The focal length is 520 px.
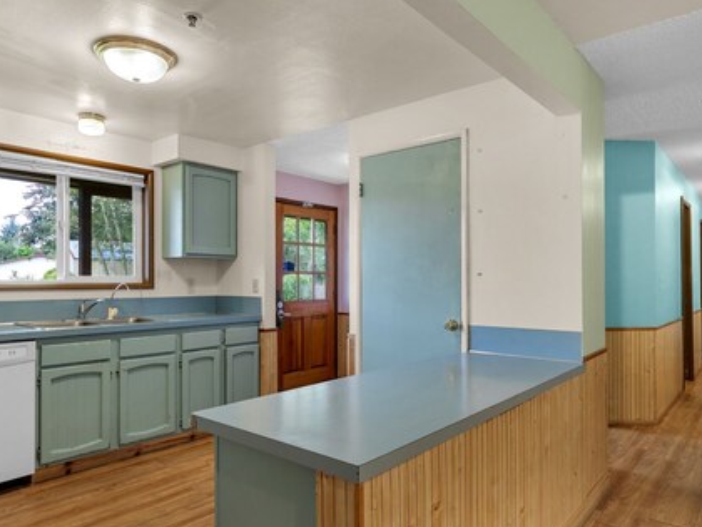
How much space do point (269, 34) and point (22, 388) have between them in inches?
93.5

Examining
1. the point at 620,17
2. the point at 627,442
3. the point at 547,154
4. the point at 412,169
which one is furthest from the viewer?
the point at 627,442

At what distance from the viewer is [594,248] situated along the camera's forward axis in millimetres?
2782

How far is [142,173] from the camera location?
4159 millimetres

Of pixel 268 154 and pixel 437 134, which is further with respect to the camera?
pixel 268 154

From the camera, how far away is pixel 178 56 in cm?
257

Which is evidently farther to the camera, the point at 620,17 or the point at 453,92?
the point at 453,92

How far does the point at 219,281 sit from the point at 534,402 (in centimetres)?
326

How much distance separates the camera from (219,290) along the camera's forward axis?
4.65 meters

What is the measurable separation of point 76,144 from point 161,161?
0.64 metres

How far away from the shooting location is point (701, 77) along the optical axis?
3.01m

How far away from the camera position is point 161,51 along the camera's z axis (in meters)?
2.43

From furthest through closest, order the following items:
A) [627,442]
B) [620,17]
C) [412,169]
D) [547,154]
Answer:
[627,442]
[412,169]
[547,154]
[620,17]

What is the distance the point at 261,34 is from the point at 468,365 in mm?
1776

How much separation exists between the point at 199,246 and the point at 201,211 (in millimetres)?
286

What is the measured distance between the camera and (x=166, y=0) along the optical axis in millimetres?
2047

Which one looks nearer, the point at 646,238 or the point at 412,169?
the point at 412,169

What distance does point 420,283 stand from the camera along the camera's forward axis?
309 centimetres

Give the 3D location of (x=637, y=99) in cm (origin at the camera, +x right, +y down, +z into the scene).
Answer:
(182, -104, 337)

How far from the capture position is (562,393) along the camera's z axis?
231 centimetres

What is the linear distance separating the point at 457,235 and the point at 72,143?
2792mm

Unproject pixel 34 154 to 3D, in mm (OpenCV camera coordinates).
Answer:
(-2145, -734, 3474)

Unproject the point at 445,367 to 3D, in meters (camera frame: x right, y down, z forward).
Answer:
(0.42, 0.47, 2.36)
